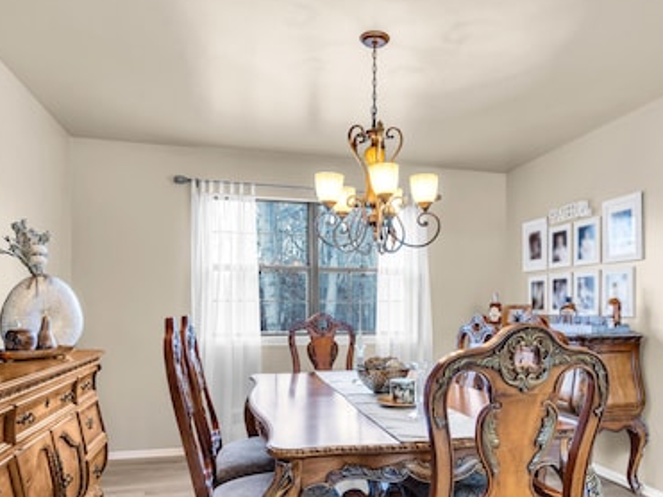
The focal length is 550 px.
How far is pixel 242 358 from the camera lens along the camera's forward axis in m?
4.34

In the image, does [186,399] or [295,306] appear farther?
[295,306]

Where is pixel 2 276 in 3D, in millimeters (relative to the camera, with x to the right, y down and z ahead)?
(-1795, 166, 3149)

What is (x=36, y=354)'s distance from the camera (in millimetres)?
2412

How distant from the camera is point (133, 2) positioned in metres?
2.50

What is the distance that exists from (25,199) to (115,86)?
0.87 metres

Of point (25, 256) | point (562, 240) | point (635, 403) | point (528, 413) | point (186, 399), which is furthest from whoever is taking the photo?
point (562, 240)

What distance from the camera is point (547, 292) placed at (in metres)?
4.48

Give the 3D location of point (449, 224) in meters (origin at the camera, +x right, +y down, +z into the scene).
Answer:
(1.11, -0.22, 5.06)

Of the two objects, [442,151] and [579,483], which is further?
[442,151]

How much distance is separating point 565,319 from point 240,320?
251 cm

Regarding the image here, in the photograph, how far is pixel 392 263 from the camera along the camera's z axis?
15.7 feet

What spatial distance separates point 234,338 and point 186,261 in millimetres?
740

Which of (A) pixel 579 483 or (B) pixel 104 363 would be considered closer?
(A) pixel 579 483

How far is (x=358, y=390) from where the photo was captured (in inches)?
104

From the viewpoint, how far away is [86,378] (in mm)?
2918

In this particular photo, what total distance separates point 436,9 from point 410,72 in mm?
643

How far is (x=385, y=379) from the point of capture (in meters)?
2.37

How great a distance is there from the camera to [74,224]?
440 cm

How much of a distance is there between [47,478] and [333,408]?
1191 mm

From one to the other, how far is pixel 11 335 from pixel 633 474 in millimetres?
3572

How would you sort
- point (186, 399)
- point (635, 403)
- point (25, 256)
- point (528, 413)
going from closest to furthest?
point (528, 413)
point (186, 399)
point (25, 256)
point (635, 403)

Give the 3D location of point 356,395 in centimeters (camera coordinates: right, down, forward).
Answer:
(12, 69, 248)
